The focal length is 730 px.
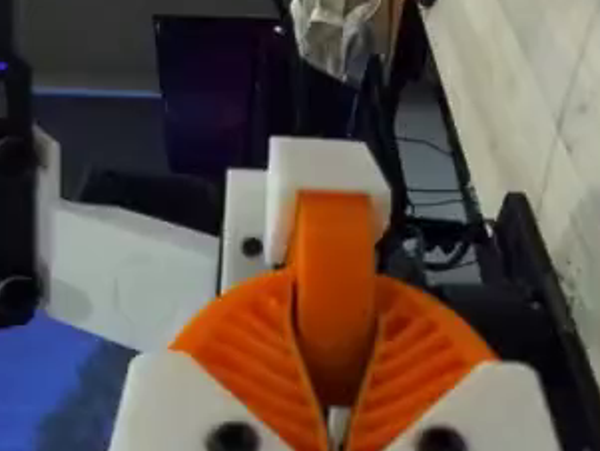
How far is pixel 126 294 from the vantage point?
0.311 meters

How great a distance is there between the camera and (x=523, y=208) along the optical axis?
0.470 metres

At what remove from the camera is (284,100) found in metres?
1.096

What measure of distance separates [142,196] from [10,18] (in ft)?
0.305

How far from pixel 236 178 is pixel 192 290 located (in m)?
0.057

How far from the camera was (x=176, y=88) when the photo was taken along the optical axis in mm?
1876

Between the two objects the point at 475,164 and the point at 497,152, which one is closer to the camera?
the point at 497,152

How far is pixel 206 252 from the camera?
0.295 m

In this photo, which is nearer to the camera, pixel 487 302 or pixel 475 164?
pixel 487 302

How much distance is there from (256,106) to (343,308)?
39.43 inches

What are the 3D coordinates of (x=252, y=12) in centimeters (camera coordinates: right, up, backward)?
(-17.9, 80.5, -278.8)

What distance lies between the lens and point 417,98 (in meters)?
2.840

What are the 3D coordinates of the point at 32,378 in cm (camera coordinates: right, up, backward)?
(-85.7, -49.2, -235.9)

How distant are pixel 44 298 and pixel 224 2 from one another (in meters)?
2.596

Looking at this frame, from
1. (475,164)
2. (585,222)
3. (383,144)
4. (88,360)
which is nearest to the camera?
(585,222)

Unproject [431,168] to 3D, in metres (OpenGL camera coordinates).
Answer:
(0.480, 0.207, -2.652)

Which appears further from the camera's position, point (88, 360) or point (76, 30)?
point (76, 30)

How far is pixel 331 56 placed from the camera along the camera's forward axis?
4.521 ft

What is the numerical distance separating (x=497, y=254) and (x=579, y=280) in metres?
0.104

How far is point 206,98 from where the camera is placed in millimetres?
1896

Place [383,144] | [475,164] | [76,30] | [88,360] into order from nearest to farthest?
[475,164]
[383,144]
[88,360]
[76,30]

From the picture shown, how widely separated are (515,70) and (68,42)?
8.908 ft

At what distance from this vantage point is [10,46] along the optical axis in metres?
0.307
